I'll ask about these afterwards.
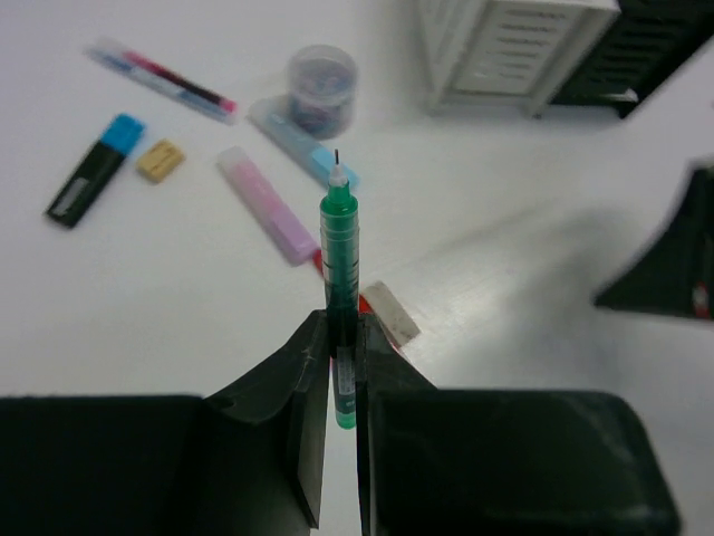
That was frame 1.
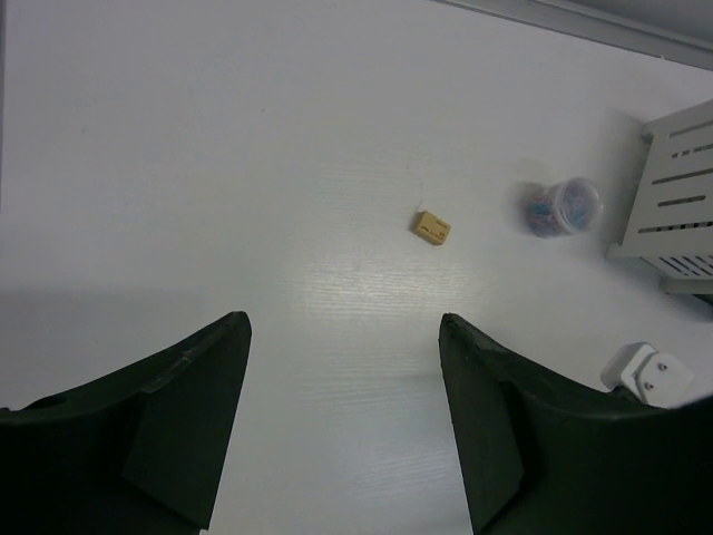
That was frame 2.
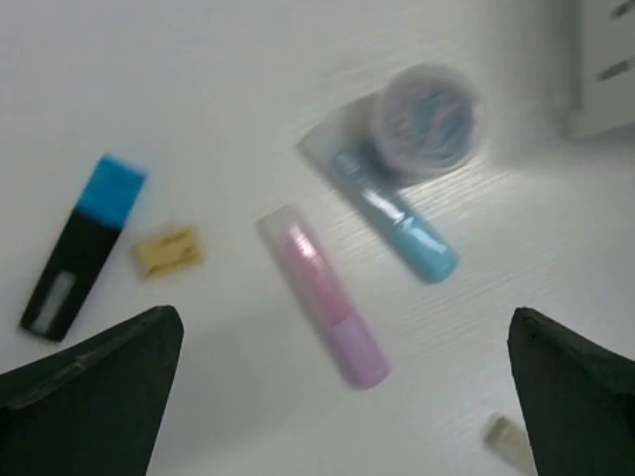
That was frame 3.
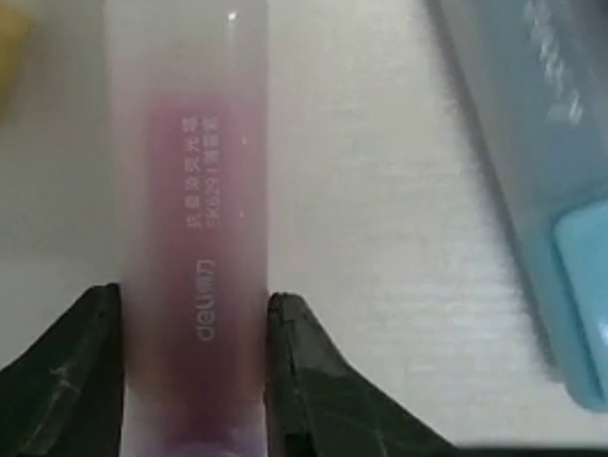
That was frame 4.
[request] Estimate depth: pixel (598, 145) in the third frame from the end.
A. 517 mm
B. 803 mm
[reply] A. 517 mm
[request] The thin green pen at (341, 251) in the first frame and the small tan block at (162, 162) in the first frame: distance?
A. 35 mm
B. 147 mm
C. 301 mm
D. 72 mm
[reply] C. 301 mm
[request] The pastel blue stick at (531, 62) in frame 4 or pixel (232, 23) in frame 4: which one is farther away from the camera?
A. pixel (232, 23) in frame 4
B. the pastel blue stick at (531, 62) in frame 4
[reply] B. the pastel blue stick at (531, 62) in frame 4
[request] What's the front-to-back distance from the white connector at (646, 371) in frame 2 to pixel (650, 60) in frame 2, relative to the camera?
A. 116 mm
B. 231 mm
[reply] B. 231 mm
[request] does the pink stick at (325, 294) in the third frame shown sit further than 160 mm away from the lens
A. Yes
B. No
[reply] A. Yes
